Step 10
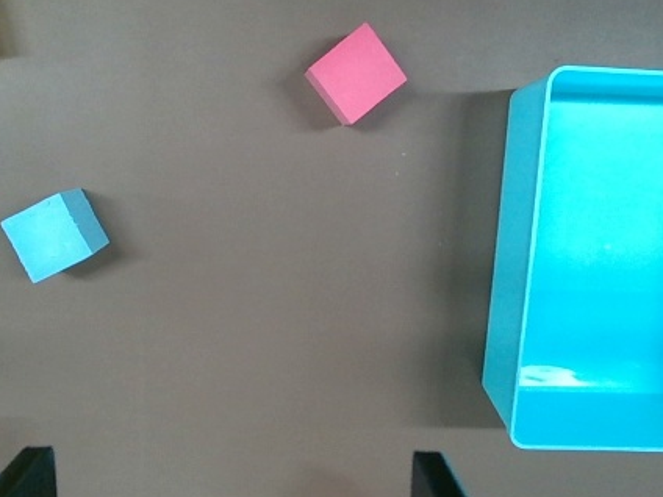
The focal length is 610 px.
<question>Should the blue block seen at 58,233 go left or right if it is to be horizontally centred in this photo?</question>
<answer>Right.</answer>
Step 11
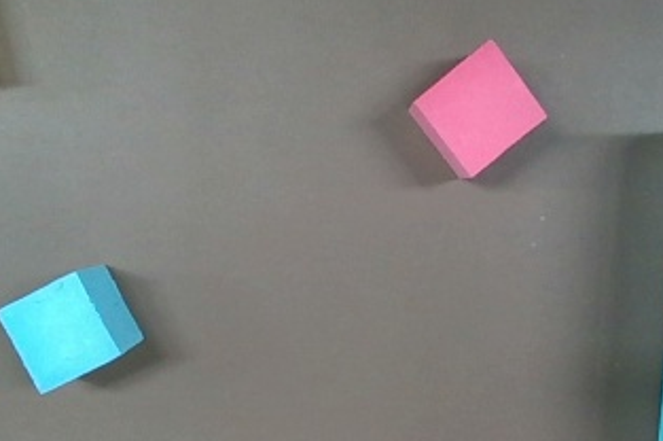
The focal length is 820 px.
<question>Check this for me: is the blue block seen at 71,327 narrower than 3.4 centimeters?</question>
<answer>Nope.</answer>
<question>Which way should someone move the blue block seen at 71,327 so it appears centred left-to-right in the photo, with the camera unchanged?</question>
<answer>Right.</answer>
